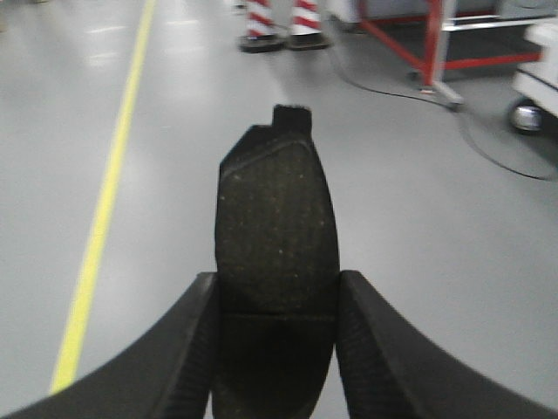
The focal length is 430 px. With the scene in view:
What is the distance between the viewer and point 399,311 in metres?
1.351

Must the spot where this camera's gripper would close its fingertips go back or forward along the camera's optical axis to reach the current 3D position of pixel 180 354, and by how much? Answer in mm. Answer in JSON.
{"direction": "back", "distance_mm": 44}

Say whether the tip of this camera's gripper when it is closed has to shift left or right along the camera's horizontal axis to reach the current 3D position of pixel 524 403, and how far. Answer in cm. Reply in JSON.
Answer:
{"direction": "right", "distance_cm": 3.6}

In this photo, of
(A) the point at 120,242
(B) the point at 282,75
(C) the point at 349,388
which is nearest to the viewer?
(C) the point at 349,388

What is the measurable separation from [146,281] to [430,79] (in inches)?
82.09

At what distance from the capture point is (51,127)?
8.128 ft

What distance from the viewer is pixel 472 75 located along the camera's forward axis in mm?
2891

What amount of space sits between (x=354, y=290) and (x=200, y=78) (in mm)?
3105

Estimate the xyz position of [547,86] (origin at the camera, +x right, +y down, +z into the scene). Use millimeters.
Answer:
(1246, -499, 1999)

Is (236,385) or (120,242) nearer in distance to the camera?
(236,385)

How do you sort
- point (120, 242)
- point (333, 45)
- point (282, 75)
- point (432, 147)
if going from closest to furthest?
1. point (120, 242)
2. point (432, 147)
3. point (282, 75)
4. point (333, 45)

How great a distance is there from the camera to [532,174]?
6.345 feet

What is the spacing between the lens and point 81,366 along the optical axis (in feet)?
4.070

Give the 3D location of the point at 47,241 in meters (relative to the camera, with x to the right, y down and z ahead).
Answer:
(-0.900, 0.182, 1.691)

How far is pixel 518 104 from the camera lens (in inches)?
87.29

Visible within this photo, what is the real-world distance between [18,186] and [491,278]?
6.622ft

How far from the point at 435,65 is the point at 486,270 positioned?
1.561m

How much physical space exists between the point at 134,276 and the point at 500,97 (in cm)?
230.3

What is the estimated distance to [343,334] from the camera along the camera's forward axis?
0.380ft

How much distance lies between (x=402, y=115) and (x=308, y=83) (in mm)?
740

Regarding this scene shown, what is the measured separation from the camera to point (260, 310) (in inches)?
4.63

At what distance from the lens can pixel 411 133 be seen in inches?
90.23

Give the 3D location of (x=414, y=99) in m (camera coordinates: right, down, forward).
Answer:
(0.834, -0.586, 2.638)

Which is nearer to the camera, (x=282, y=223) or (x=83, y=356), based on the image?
(x=282, y=223)

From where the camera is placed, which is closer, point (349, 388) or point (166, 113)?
point (349, 388)

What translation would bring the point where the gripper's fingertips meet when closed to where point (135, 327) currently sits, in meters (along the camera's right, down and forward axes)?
(-0.442, 0.382, 1.220)

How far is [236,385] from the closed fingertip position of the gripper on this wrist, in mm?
27
